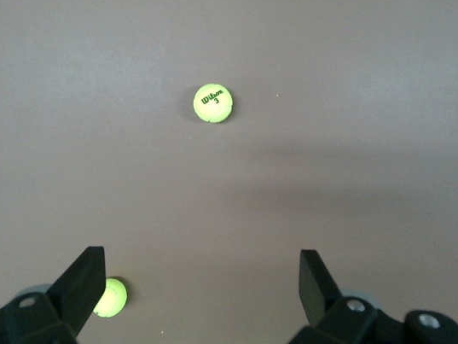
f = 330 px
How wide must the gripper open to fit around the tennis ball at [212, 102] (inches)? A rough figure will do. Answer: 3 in
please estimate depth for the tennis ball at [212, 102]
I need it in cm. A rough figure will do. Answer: 57 cm
